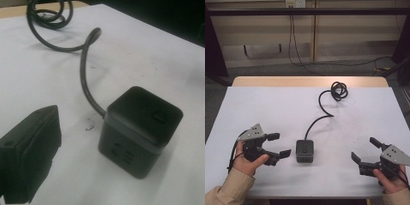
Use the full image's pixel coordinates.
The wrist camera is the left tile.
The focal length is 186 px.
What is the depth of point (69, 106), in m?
0.232
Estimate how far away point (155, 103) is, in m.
0.180
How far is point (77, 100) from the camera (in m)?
0.243
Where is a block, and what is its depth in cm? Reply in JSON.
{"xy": [140, 130], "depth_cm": 15.1}
